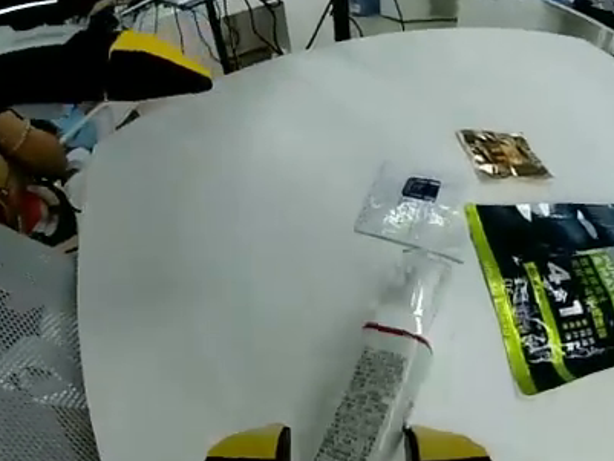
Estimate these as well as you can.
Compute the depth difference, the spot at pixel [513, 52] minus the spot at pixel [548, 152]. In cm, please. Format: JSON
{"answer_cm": 17.2}
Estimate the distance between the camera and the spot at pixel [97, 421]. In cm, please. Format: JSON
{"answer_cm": 13.0}
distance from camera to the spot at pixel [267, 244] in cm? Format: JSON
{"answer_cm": 18.6}
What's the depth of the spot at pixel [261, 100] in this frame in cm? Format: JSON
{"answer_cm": 31.2}
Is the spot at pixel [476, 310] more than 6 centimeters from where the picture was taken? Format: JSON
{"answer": true}
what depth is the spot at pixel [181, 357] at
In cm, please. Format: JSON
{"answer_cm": 14.9}
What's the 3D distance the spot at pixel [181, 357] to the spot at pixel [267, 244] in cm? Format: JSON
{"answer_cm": 7.9}
